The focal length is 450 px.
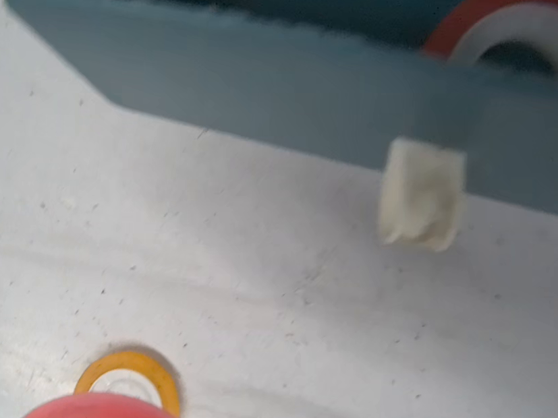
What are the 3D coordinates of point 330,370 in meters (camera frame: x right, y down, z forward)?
(0.022, 0.072, 0.216)

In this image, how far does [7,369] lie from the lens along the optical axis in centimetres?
20.7

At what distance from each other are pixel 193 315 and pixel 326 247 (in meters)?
0.070

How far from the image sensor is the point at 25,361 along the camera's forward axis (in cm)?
20.8

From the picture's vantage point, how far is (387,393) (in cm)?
21.6

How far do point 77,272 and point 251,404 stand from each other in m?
0.106

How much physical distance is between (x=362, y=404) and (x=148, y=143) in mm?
156

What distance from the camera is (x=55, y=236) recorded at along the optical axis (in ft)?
0.710

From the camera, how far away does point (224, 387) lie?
0.212 meters

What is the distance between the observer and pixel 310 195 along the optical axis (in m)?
0.225

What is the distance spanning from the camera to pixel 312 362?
0.216 m

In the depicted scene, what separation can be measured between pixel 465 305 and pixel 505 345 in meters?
0.024

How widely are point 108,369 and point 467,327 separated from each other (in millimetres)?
168

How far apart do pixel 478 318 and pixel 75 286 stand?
7.57 inches

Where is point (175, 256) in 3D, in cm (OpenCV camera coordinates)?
(-5.3, 2.2, 21.8)

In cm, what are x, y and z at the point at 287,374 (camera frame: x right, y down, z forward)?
(0.3, 7.4, 21.5)

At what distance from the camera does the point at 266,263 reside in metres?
0.220

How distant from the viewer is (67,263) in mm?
215
